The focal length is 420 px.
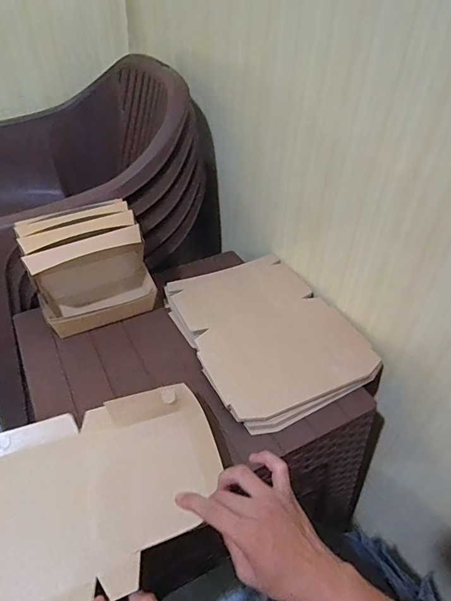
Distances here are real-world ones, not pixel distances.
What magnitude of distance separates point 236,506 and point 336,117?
52.2 cm

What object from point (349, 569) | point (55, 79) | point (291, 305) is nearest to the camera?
point (349, 569)

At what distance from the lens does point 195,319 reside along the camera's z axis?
71.4 centimetres

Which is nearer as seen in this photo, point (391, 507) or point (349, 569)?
point (349, 569)

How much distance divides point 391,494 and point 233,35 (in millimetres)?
870

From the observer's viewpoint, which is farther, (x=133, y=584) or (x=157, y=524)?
(x=157, y=524)

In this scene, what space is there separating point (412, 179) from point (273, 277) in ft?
1.07

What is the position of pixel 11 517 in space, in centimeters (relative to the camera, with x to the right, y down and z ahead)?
(-25.1, 25.4, 49.6)

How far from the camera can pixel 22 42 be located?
110.5cm

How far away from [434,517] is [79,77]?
1331 millimetres

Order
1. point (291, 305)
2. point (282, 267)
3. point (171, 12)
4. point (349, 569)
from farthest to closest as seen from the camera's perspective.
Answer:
point (171, 12), point (282, 267), point (291, 305), point (349, 569)

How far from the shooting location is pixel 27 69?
113.6 centimetres

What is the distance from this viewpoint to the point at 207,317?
2.350 ft

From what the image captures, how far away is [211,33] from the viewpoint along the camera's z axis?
820 mm

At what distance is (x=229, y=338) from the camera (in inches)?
27.05

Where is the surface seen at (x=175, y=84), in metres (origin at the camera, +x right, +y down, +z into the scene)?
(-0.095, -0.413, 0.811)

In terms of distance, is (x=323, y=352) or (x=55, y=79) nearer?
(x=323, y=352)

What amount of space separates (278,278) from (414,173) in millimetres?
324

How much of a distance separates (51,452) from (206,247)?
23.09 inches

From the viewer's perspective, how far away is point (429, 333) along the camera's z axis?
58.1 centimetres

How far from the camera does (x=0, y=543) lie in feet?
1.55

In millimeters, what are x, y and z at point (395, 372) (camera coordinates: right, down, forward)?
(268, 113, 666)

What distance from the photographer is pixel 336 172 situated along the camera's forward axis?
639mm
